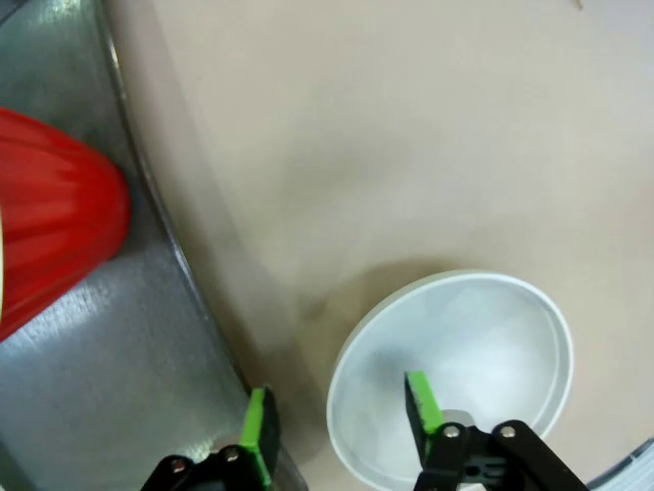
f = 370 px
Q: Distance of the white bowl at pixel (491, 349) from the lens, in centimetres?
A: approx. 17.9cm
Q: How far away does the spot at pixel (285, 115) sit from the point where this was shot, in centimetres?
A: approx. 16.2cm
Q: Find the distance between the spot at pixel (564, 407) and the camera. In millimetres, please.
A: approx. 195mm
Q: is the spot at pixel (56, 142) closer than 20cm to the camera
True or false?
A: true
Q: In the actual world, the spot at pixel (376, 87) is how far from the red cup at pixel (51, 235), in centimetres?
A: approx. 14.6cm
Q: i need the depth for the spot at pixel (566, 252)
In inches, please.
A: approx. 6.9in
